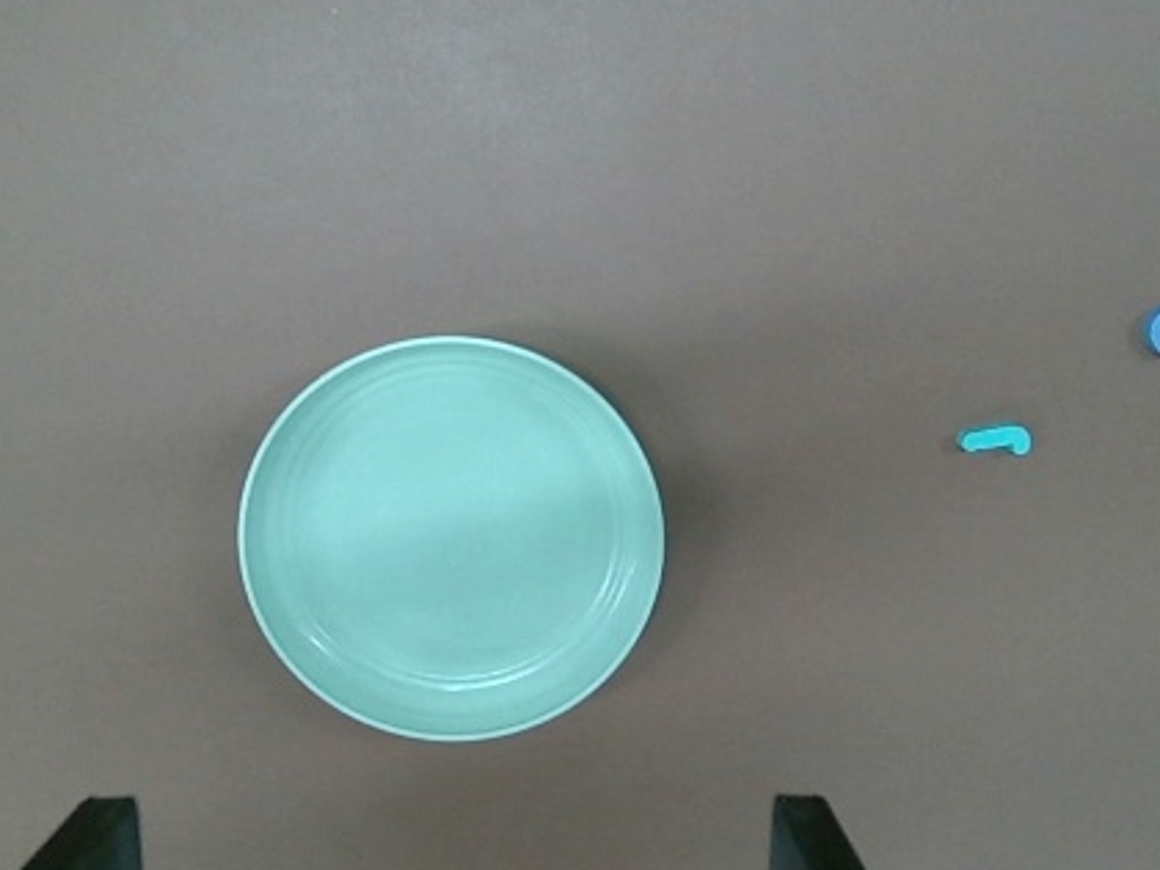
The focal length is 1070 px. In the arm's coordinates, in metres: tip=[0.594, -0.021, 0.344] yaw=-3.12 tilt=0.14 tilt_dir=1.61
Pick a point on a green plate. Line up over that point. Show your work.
Green plate: at (453, 538)
Spot straight below the gripper: (502, 380)
Error right in the picture ≈ -0.026 m
Error up in the picture ≈ -0.078 m
Picture right, in the arm's axes = (cos(yaw), sin(yaw)) = (cos(-3.12), sin(-3.12)) = (-1.000, -0.022)
Picture up, in the arm's axes = (-sin(yaw), cos(yaw)) = (0.022, -1.000)
Move = error right * picture right + error up * picture up = -0.026 * (-1.000, -0.022) + (-0.078) * (0.022, -1.000) = (0.024, 0.079) m
Goal = tip + move = (0.594, -0.021) + (0.024, 0.079) = (0.618, 0.058) m
Length of the move = sqrt(0.024^2 + 0.079^2) = 0.083 m
Lined up to begin with (within 0.02 m)? 0.083 >= 0.02, so no
